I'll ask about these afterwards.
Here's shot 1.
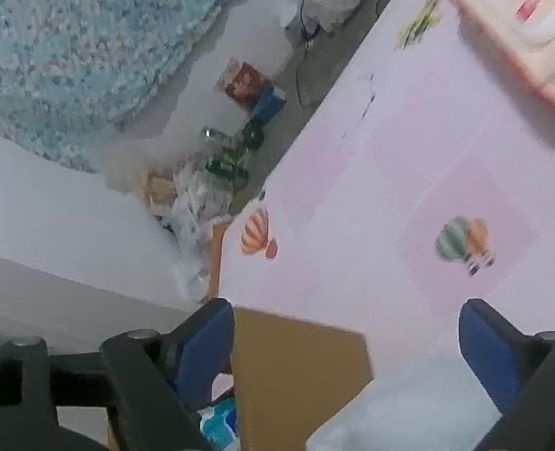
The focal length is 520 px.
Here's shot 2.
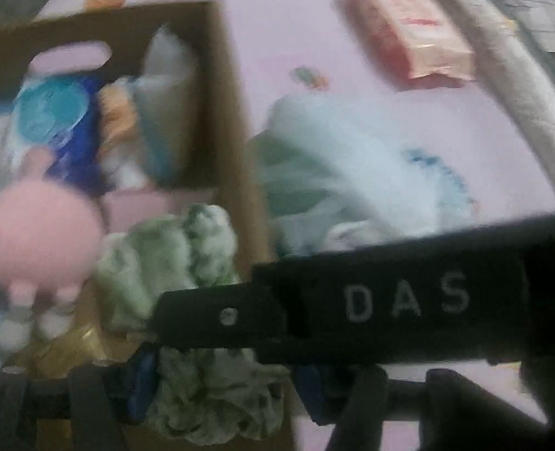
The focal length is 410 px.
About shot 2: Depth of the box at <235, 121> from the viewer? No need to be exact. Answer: 25 centimeters
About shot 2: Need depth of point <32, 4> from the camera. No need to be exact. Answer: 113 centimeters
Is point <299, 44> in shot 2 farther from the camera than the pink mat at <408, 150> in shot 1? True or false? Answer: true
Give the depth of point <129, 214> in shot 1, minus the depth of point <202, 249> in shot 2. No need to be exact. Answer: 182 centimeters
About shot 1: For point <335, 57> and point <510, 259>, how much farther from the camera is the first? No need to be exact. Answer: 125 centimeters
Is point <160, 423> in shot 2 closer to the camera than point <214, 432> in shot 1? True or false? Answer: true
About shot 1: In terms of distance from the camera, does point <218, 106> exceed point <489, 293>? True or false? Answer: true
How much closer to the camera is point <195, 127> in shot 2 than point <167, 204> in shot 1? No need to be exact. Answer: 160 centimeters
